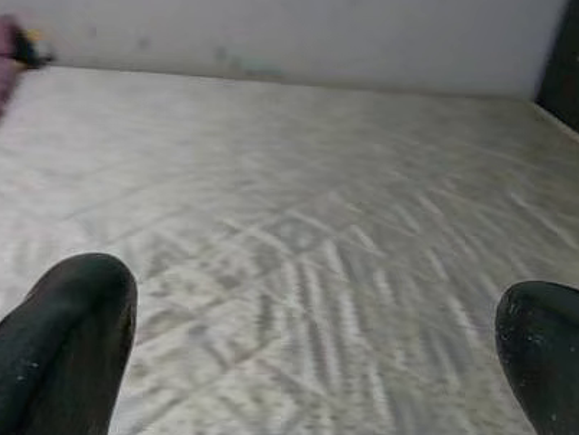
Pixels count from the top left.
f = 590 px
Q: The spot at pixel (440,376) is it farther from camera than the spot at pixel (468,228)? Answer in JSON.
A: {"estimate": false}
Q: The spot at pixel (301,402) is it farther from camera than the spot at pixel (281,313)? Answer in JSON.
A: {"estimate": false}
Q: The spot at pixel (111,306) is it farther from camera than the spot at pixel (16,401)? Answer in JSON.
A: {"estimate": true}
Q: In three-dimensional space, how far apart are the spot at pixel (440,376) and the spot at pixel (468,228), in metres? Answer in JSON.
A: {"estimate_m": 0.366}
